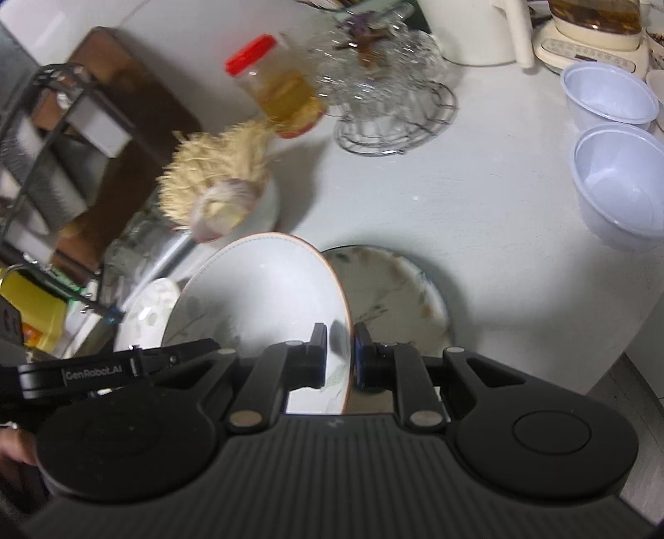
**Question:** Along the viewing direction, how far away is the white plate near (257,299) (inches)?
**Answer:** 8.1 in

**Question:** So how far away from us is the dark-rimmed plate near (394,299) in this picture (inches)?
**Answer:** 9.1 in

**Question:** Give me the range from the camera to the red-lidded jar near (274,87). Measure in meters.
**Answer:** 0.412 m

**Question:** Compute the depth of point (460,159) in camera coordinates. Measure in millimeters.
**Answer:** 285 mm

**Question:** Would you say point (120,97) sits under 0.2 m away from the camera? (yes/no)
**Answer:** no

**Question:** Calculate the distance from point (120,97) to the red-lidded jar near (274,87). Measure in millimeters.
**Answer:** 252 mm

